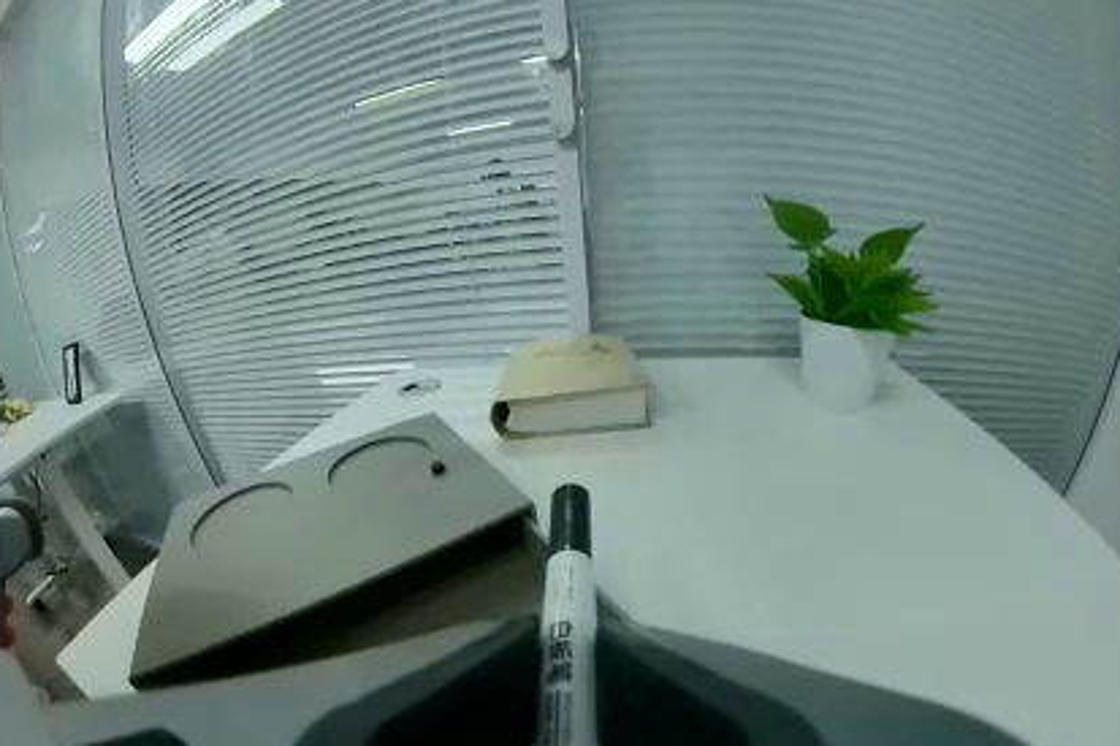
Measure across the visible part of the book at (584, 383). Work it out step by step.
Physical span ≈ 14.6 cm
Edges: (497, 391), (643, 379)
Span in pixels = √((643 − 497)² + (391 − 379)²) = 146 px
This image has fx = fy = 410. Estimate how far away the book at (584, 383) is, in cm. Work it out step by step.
Distance = focal length × physical span ÷ span in pixels = 410 × 14.6 ÷ 146 = 41.0 cm
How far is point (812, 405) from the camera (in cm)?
42.0
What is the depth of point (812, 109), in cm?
41.5
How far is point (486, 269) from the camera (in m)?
0.581
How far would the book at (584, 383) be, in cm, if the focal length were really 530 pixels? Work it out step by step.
Distance = focal length × physical span ÷ span in pixels = 530 × 14.6 ÷ 146 = 53.0 cm
